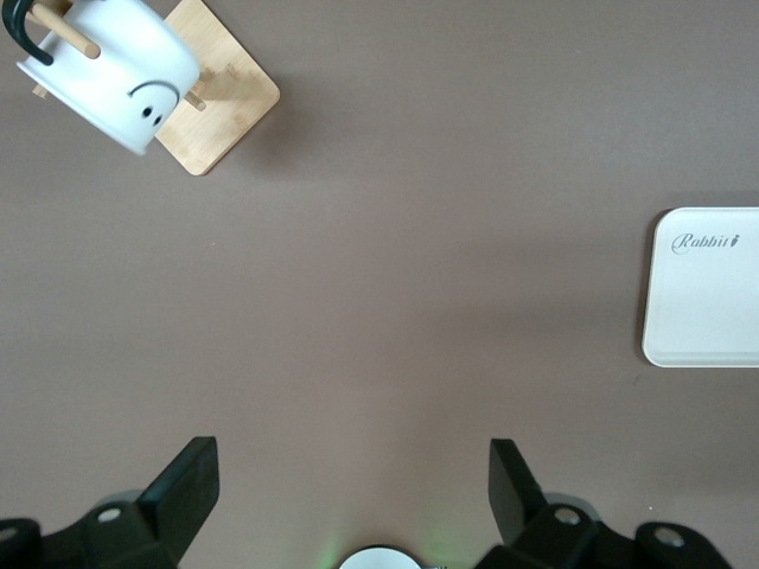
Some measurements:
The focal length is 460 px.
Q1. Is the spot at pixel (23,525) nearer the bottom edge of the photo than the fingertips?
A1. Yes.

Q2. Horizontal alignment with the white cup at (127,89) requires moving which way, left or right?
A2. Left.

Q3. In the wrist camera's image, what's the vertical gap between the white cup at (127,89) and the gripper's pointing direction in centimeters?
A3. 19.1 centimetres up.

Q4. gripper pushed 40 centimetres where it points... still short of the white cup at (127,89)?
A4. No.

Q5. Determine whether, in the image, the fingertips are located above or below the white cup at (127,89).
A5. Below.

